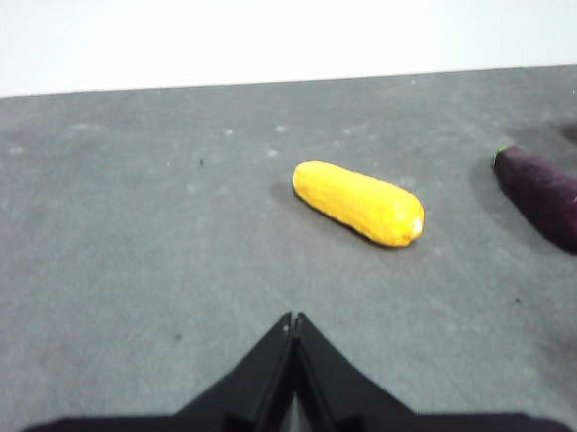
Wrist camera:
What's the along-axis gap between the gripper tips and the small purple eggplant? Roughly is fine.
22 cm.

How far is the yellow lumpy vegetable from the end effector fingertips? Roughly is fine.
23 cm.

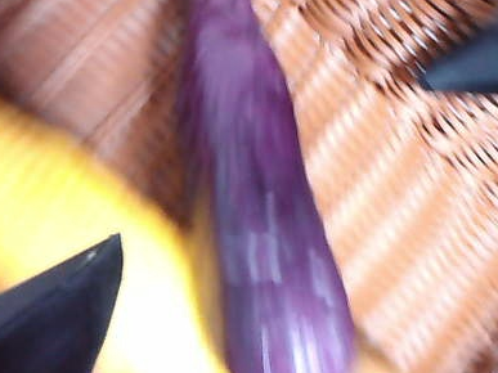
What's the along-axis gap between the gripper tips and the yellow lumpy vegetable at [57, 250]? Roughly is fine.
4 cm.

